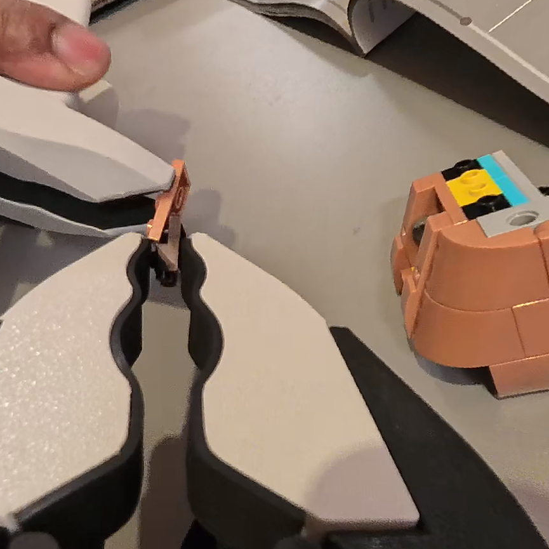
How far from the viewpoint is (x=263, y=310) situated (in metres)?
0.10

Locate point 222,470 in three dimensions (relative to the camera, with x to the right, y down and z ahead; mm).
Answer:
(-8, 27, 70)

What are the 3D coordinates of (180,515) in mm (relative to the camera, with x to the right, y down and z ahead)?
(-33, 81, 170)

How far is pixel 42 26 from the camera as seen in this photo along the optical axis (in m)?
0.12

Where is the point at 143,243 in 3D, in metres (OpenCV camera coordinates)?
(-0.032, -0.008, 0.117)

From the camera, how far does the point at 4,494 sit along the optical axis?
0.06 m

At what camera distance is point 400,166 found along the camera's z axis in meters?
0.21

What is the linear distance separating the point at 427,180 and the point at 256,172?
98mm

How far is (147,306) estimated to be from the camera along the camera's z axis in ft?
0.74

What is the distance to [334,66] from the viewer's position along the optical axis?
10.25 inches

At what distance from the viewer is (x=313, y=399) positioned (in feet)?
0.28

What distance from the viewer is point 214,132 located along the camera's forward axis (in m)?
0.27

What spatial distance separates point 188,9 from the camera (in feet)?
1.18
